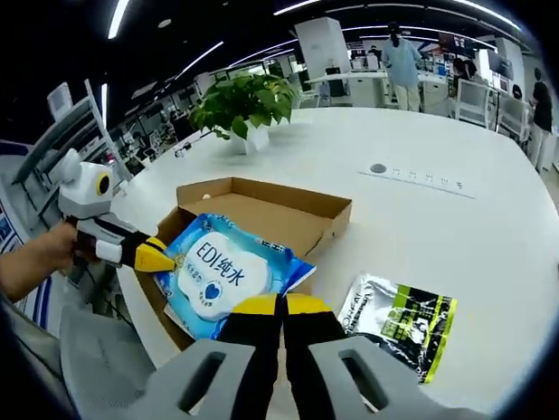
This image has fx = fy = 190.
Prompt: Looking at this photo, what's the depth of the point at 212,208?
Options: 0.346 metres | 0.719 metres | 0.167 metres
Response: 0.346 metres

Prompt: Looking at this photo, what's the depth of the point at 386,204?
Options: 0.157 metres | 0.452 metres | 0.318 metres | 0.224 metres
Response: 0.318 metres

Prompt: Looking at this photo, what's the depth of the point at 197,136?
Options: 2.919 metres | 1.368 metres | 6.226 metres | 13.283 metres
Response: 1.368 metres

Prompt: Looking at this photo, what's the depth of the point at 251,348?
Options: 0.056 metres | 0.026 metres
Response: 0.056 metres

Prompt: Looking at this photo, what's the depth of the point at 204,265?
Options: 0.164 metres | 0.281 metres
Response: 0.164 metres

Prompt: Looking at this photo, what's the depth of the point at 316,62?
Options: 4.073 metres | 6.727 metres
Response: 4.073 metres

